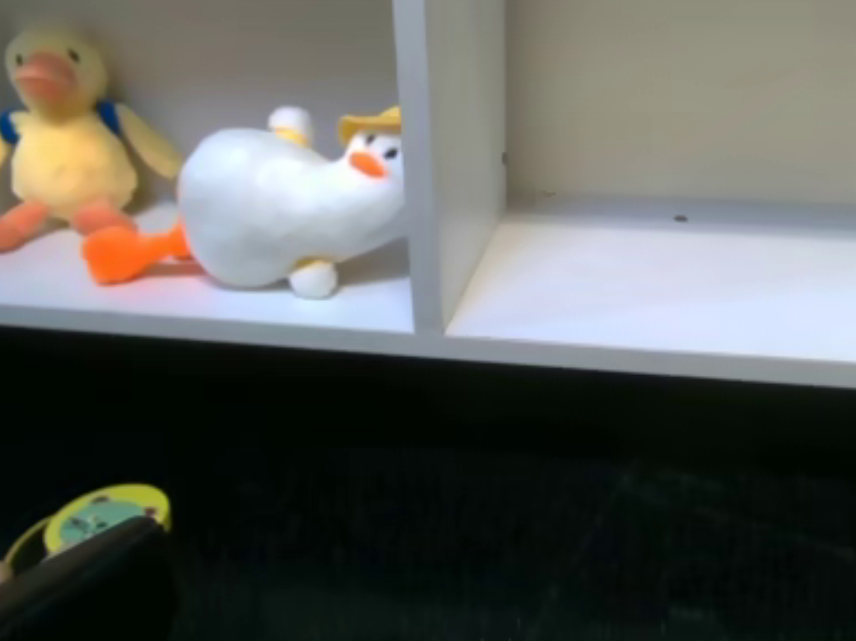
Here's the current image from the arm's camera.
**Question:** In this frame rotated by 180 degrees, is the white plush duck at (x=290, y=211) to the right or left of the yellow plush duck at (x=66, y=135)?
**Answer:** left

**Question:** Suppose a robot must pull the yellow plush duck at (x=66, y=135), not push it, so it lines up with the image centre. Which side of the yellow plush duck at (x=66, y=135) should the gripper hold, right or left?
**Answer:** right

